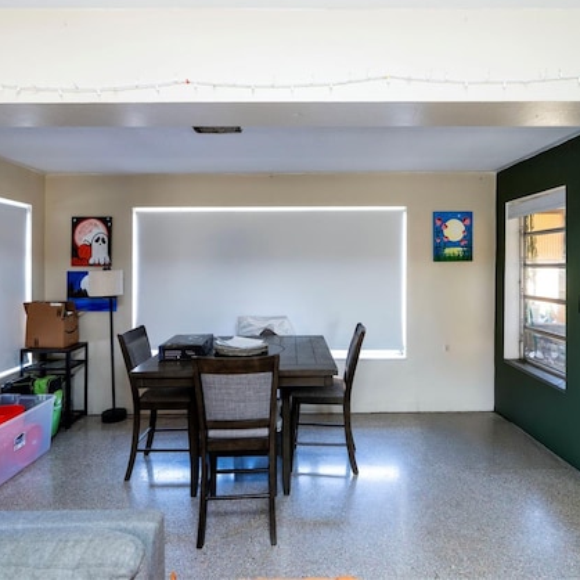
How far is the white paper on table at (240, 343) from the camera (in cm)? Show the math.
Endpoints: (216, 340), (266, 345)
Real size ≈ 35.2 cm
Apparent size = √((266 − 216)² + (345 − 340)²) = 50 px
Focal length ≈ 380 px
Distance = focal length × real size ÷ apparent size = 380 × 35.2 ÷ 50 = 267.5 cm
